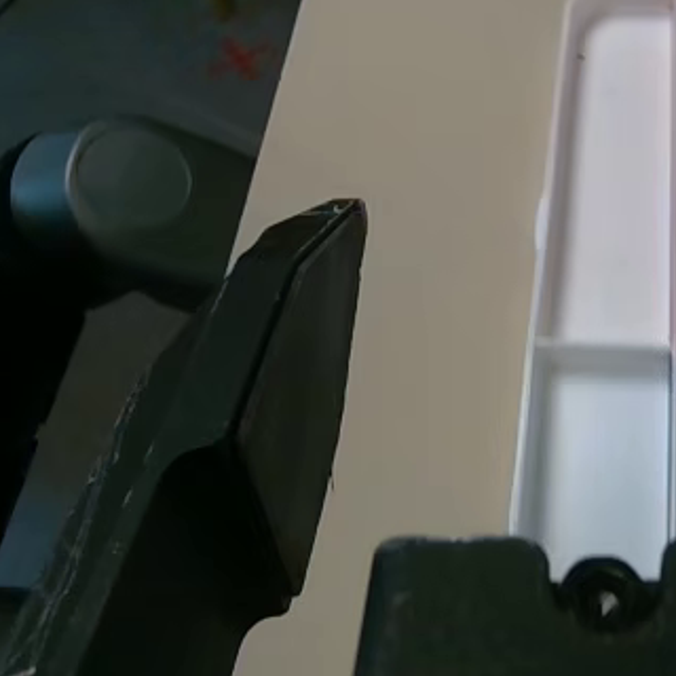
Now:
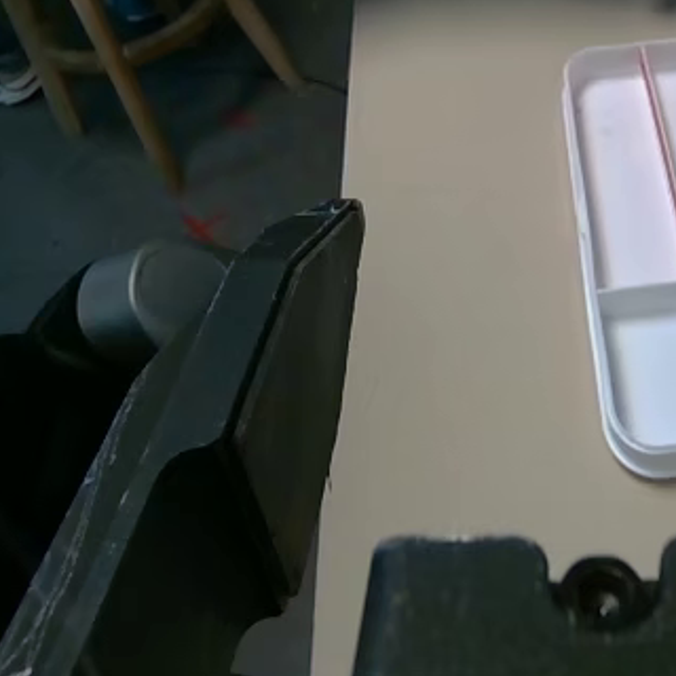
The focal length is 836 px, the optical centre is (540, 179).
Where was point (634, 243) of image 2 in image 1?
[606, 273]
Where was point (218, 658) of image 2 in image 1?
on the gripper
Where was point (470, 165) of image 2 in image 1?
[425, 117]
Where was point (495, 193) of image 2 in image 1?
[448, 162]
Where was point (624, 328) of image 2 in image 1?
[568, 388]
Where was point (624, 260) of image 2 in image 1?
[585, 299]
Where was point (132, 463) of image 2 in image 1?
on the gripper
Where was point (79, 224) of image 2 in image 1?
[124, 38]
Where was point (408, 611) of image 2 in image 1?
on the gripper
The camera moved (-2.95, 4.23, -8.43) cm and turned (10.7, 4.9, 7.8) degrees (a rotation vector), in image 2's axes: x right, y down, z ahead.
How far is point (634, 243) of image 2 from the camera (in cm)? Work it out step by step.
In image 1: (606, 273)
Lens distortion: small
With the camera's turn undone = (606, 273) rotated by (-10.7, -4.9, -7.8) degrees = (559, 430)
Disparity in y = 430 − 243 = 187 px
Pixels from centre = 430 − 179 = 251 px
Depth = (focal length × move down − pixels from centre × move ahead) ÷ disparity = (836 × 4.23 − 251 × (-8.43)) ÷ 187 = (3536.28 − (-2115.93)) ÷ 187 = 5652.21 ÷ 187 = 30.2 cm
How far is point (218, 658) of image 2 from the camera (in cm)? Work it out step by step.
In image 1: it moves with the camera, so can't triangulate
Estimated depth ≈ 7.7 cm
